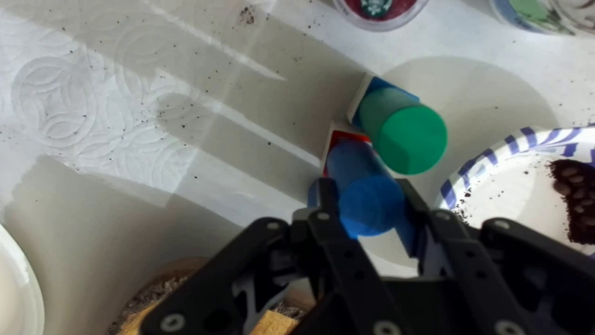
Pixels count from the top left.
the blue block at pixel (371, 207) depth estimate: 149 millimeters
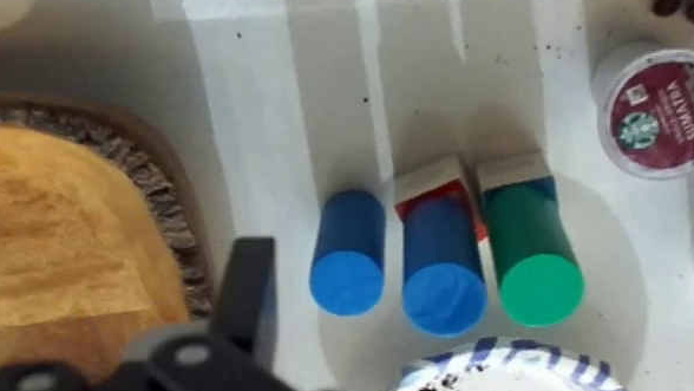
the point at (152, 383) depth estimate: 112 millimeters
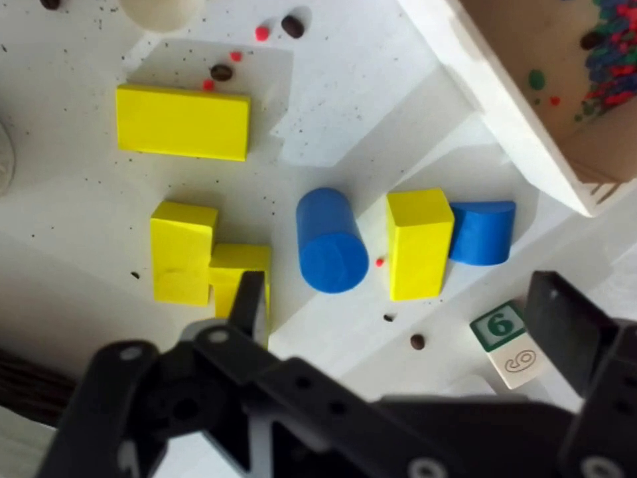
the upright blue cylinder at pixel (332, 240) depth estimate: 200 millimeters
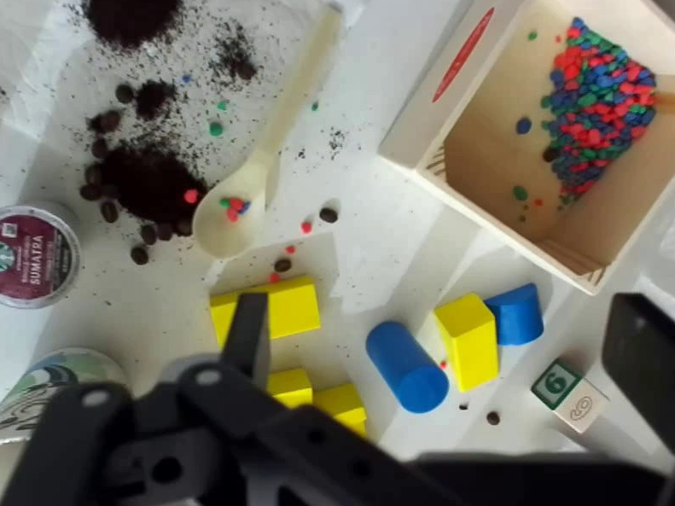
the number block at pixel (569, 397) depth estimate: 402 millimeters
